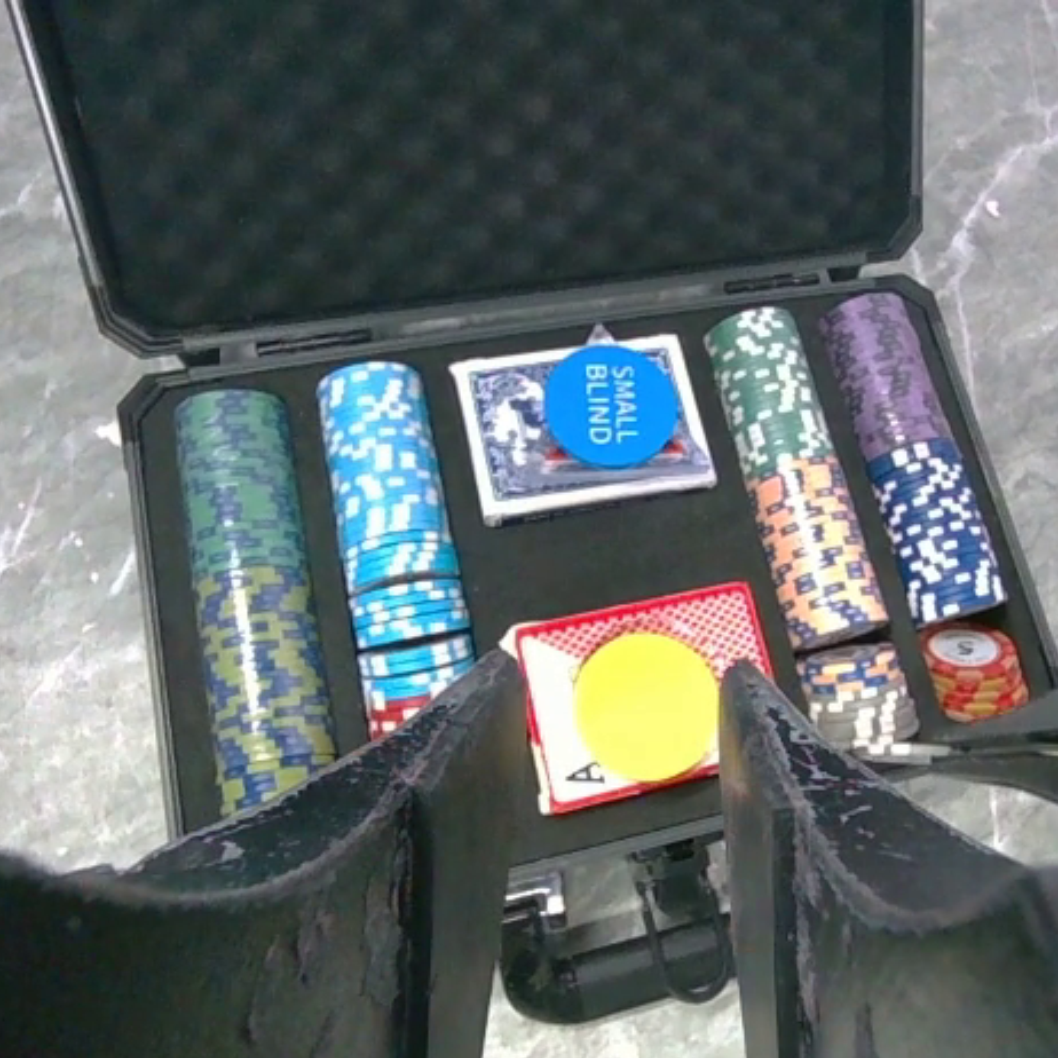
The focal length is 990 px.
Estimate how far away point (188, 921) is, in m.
0.04
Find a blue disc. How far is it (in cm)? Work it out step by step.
Position in the image: (612, 395)
Endpoints: (546, 406), (678, 406)
Size in pixels = 678 - 546 = 132 px
Physical size ≈ 4.9 cm
Distance from the camera = focal length · physical size / size in pixels = 990 · 4.9 / 132 = 36.8 cm
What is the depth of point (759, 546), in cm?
38.4
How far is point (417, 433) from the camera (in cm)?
36.3
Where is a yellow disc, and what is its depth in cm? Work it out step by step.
Position in the image: (646, 688)
Endpoints: (646, 633), (646, 782)
Size in pixels = 782 - 633 = 149 px
Physical size ≈ 5.0 cm
Distance from the camera = focal length · physical size / size in pixels = 990 · 5.0 / 149 = 33.2 cm
